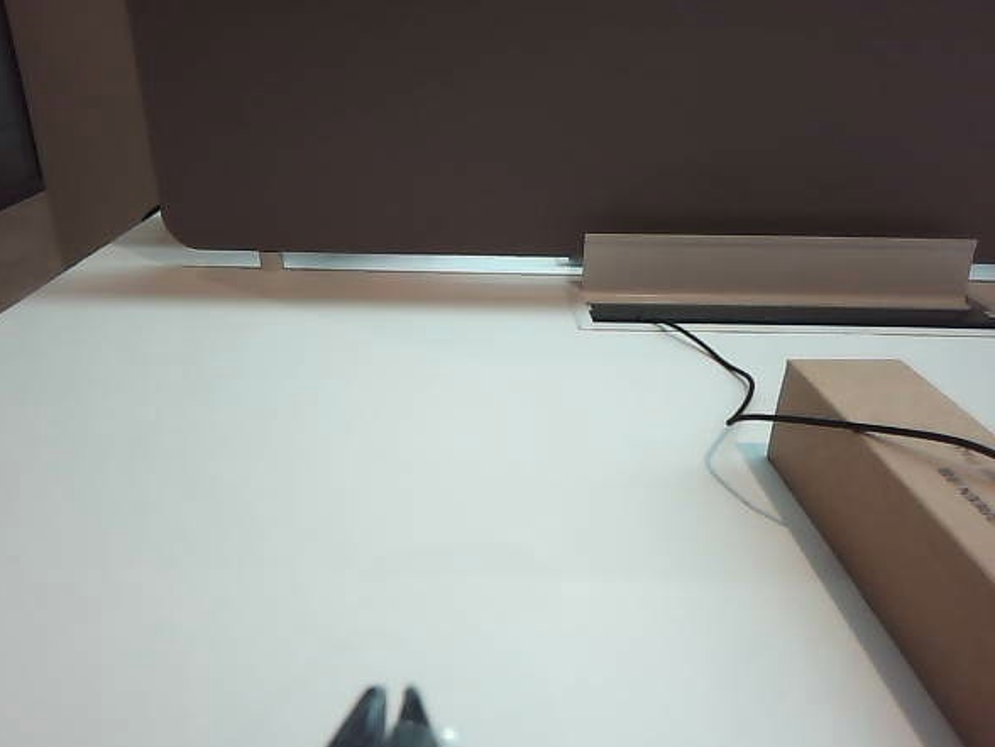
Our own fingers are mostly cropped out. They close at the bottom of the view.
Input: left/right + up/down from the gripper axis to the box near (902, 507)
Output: Right by 19.3 centimeters; down by 11.7 centimeters.
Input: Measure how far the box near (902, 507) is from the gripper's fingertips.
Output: 30.5 centimeters.
